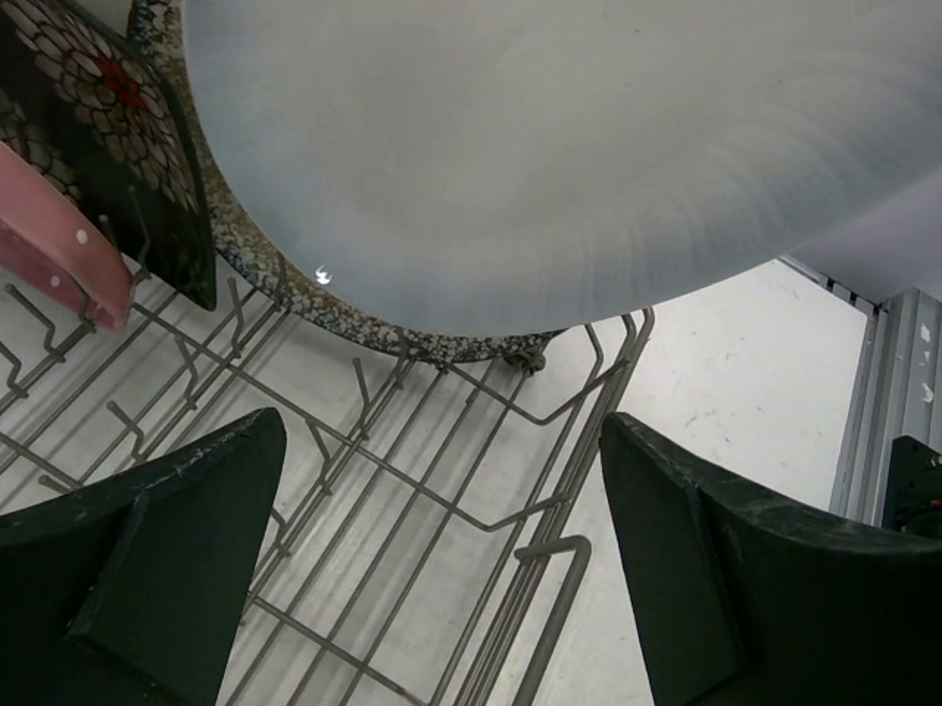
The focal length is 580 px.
For a person standing where the camera is and facing the same way, which hand, right or left, is nearer to the black flowered plate at pixel (90, 113)?
Options: right | left
left
Swinging the camera right or left would put the black flowered plate at pixel (90, 113) closer to the centre of view. Which is it?
Options: left | right
left
For the longest reach from an image edge to the pink plate at pixel (53, 249), should the arm enter from the left or right edge?
Options: left | right
right
